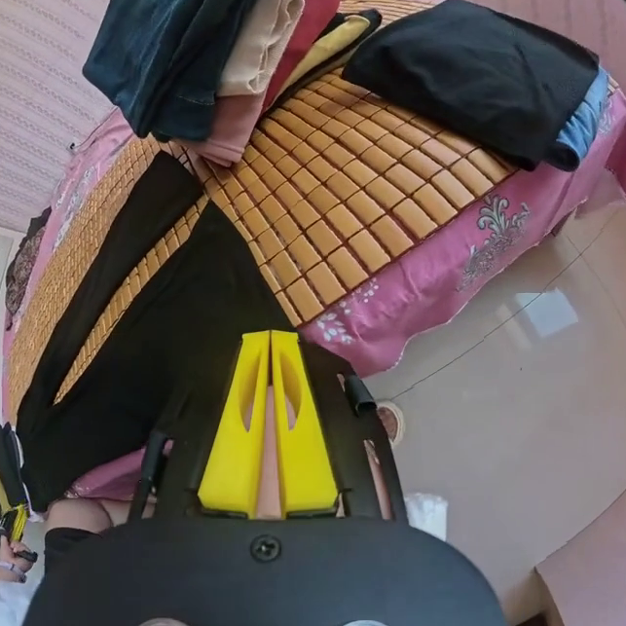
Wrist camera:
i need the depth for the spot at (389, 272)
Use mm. About 283 millimetres.
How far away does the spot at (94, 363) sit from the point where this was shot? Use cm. Maybe 43.1 centimetres.
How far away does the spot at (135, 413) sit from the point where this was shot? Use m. About 0.356 metres from the camera.
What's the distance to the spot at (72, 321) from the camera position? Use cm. Roughly 52.3 centimetres from the viewpoint.
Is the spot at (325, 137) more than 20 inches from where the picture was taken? no
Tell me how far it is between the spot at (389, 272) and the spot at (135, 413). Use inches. ~16.6 inches
